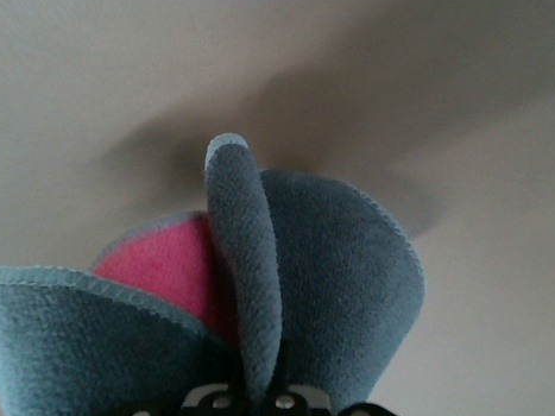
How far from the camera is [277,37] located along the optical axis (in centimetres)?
19.8

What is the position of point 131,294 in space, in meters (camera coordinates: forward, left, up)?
(0.132, 0.041, -0.024)

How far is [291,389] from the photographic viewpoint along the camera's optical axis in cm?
12.7

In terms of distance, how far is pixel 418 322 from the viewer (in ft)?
1.067

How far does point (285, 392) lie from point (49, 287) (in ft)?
0.228

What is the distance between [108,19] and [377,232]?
13.9cm

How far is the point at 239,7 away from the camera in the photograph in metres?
0.190

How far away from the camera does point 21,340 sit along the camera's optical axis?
0.414ft

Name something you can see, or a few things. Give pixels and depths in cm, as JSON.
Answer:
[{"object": "cloth", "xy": [320, 271], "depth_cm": 16.1}]

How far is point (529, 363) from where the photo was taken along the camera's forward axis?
14.54 inches

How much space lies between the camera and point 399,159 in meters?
0.240

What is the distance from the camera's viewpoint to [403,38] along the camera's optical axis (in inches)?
7.92

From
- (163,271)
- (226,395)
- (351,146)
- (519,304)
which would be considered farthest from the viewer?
(519,304)

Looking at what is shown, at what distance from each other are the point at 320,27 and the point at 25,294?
0.493 feet

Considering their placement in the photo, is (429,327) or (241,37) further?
(429,327)

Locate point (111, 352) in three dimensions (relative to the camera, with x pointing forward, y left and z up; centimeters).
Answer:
(12.9, 4.6, -4.0)

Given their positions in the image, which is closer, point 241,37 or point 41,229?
point 241,37

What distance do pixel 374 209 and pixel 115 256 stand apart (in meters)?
0.100
